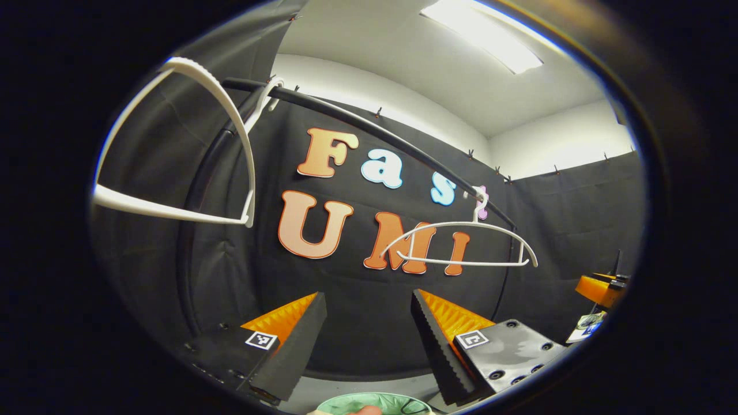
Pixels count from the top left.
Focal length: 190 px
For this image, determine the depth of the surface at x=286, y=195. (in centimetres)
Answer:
78.1 centimetres
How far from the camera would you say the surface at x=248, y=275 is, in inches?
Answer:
26.4 inches
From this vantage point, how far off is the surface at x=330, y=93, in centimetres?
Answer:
118.0 centimetres
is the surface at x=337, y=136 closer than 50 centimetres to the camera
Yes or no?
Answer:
no
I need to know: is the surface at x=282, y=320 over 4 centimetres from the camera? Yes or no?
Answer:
yes
